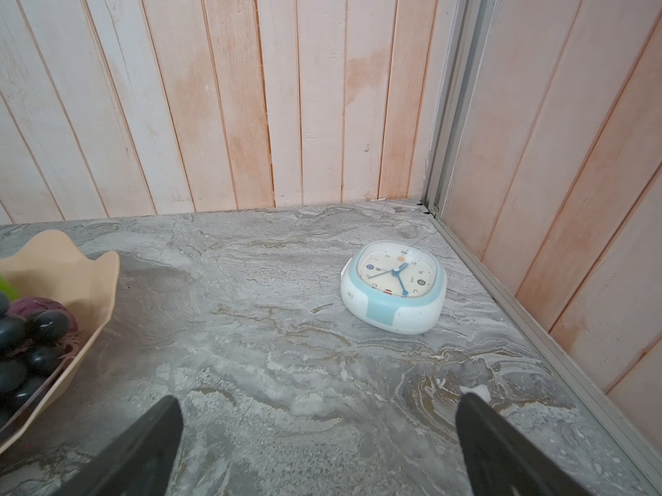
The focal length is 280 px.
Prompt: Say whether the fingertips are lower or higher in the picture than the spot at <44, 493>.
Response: The fingertips are higher in the picture.

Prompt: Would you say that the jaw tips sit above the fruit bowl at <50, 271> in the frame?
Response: No.

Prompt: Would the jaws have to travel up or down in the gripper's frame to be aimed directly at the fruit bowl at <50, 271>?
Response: To aim directly at the fruit bowl at <50, 271>, the end effector must shift, in its own frame, down.

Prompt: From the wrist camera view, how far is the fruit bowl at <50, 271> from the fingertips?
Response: From the fingertips, the distance to the fruit bowl at <50, 271> comes to 31.2 cm.

